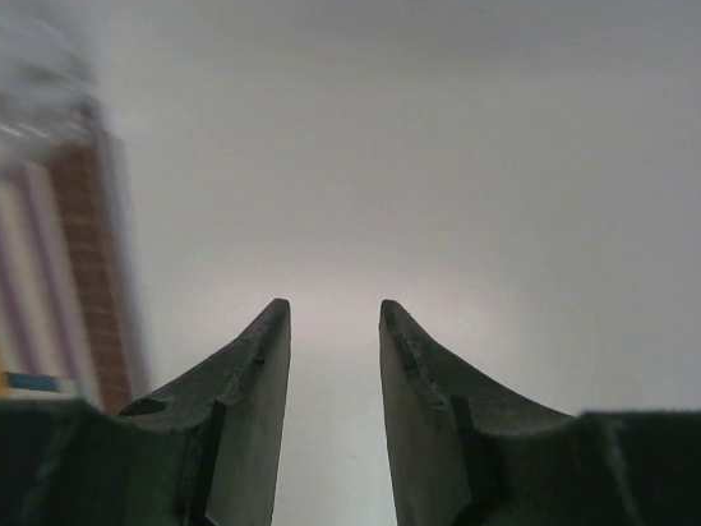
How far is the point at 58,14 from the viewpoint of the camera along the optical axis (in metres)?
0.21

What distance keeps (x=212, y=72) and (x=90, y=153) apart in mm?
72

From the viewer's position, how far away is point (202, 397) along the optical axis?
0.08 metres

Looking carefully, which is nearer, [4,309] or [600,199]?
[600,199]

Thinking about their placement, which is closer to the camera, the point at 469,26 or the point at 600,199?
the point at 469,26

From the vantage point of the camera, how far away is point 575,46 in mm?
196

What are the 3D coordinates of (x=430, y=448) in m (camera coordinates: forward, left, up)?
(0.068, -0.011, -0.025)

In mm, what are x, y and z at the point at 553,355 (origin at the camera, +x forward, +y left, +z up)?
(254, -102, -47)

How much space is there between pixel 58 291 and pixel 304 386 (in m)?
0.14

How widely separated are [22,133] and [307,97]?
0.14 m

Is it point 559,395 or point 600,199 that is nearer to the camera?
point 600,199

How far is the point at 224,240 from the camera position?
0.801ft

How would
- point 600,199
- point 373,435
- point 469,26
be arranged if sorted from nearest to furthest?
point 469,26, point 600,199, point 373,435

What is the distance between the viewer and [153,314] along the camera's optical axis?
0.871 feet

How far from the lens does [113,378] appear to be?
0.28 metres

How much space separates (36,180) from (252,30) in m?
0.13

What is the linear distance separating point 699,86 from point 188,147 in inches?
8.53

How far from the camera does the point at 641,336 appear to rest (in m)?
0.24

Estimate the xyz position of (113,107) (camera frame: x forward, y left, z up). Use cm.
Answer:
(22.2, 10.9, 7.1)

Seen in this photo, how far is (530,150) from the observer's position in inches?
8.43

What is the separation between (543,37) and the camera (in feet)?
0.64

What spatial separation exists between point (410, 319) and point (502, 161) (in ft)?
0.40

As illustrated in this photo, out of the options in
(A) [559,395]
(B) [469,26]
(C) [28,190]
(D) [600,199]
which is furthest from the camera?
(A) [559,395]
